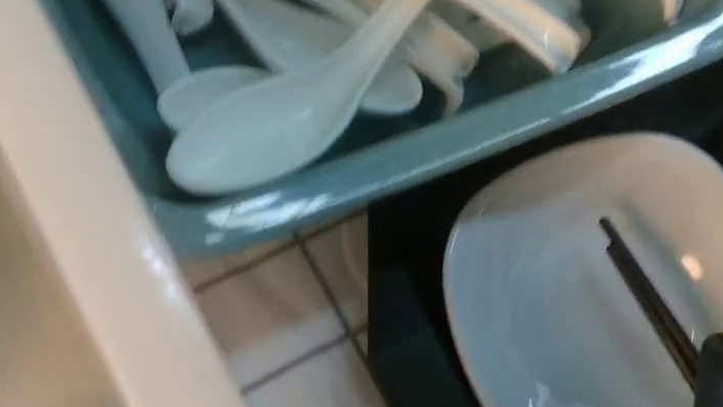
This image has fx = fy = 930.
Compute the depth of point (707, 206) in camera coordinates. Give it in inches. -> 13.3 inches
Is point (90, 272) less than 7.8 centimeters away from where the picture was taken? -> nope
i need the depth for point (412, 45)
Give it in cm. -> 31.3 centimeters
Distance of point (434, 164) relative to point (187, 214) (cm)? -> 6.7 centimeters
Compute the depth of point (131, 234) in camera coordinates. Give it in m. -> 0.186 meters
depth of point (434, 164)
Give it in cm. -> 25.6 centimeters
